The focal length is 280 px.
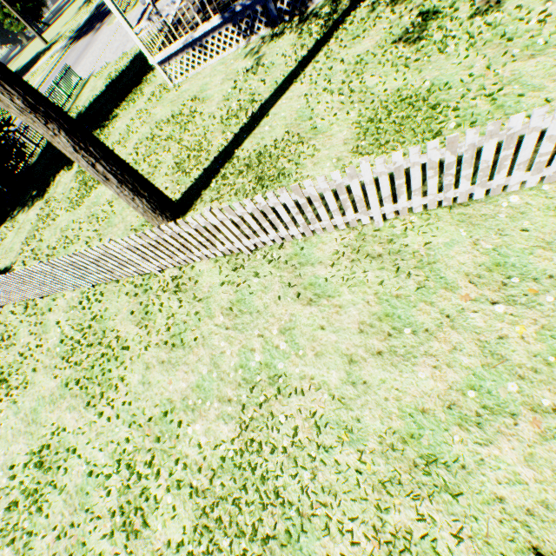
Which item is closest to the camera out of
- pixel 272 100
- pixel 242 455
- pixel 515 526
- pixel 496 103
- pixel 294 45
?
pixel 515 526

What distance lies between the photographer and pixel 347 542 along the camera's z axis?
309 cm

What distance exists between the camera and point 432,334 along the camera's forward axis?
3604 millimetres

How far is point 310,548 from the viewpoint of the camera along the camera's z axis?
3.20 meters

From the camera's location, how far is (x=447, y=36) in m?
5.80

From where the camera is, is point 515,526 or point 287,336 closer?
point 515,526

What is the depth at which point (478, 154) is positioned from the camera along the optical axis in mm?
4414

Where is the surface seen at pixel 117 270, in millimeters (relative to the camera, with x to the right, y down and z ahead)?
(-3829, -176, 6641)

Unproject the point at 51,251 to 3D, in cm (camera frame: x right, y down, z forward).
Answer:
(-808, -95, 993)

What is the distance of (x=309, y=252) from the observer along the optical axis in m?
5.01

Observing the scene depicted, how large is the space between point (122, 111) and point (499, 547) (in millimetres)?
17853

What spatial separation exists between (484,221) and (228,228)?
3.93 metres

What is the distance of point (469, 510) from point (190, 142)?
10214 millimetres

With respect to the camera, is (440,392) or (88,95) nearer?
(440,392)

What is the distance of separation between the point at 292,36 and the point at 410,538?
12167 millimetres

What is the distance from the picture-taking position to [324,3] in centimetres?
904

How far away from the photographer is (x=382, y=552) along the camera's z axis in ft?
9.62

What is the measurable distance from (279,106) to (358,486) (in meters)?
8.33

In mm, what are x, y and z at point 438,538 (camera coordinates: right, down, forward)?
(1615, 2621, 2801)

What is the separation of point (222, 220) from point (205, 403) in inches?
121

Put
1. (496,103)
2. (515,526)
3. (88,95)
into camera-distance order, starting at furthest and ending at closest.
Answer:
1. (88,95)
2. (496,103)
3. (515,526)

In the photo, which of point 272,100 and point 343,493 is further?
point 272,100

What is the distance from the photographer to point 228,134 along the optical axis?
26.3ft
